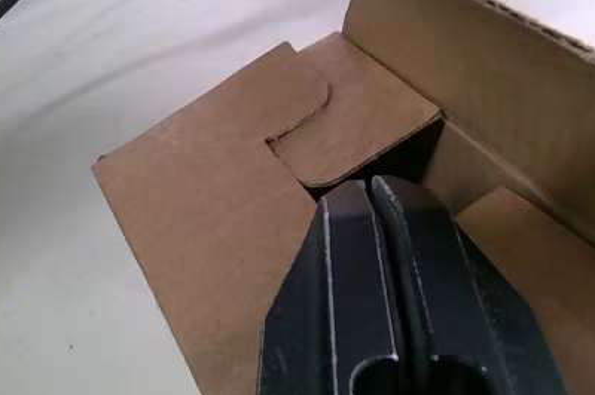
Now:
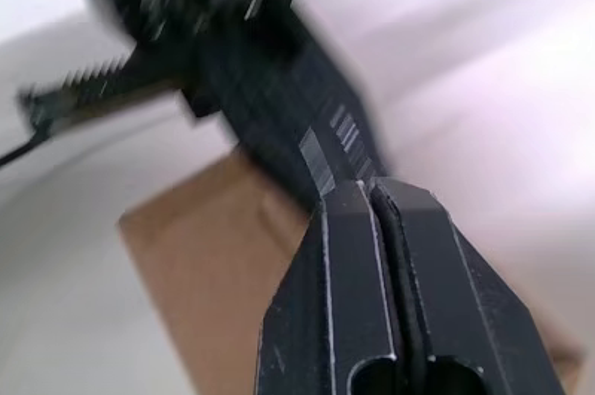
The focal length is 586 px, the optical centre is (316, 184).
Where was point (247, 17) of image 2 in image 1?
moved
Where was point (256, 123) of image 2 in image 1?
moved
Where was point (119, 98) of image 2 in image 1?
moved
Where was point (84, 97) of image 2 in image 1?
moved
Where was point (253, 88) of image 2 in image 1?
moved
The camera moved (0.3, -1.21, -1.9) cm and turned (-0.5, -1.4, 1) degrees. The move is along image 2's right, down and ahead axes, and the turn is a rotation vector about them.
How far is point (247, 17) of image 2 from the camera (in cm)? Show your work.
Same point in image 1: it moved, so can't triangulate
Depth ≈ 15.0 cm
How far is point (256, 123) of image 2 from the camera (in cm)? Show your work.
Same point in image 1: it moved, so can't triangulate
Depth ≈ 13.7 cm
